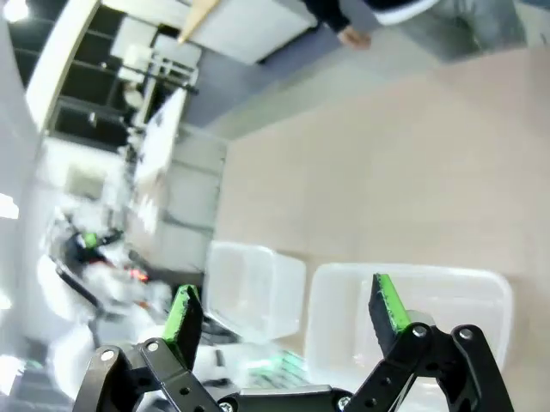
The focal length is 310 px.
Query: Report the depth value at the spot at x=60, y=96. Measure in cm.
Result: 336.2
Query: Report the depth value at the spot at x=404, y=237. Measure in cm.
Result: 49.0
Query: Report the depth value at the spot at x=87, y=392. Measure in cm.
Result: 7.3
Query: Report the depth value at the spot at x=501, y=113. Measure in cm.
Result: 37.8
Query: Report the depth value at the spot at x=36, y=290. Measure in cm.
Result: 320.9
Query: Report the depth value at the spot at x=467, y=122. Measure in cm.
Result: 42.5
